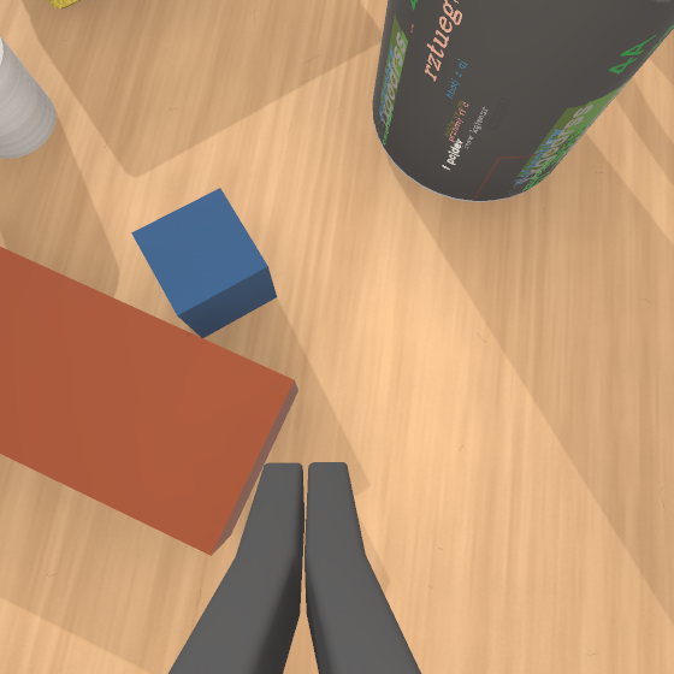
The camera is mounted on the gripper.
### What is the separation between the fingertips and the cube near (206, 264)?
71 mm

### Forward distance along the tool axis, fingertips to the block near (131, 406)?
34 mm

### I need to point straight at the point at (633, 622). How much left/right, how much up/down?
right by 96 mm, down by 69 mm

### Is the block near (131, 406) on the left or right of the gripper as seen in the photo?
left

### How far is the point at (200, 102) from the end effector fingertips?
152 mm

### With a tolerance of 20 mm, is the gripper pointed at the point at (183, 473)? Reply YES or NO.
NO

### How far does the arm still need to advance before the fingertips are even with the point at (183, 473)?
23 mm

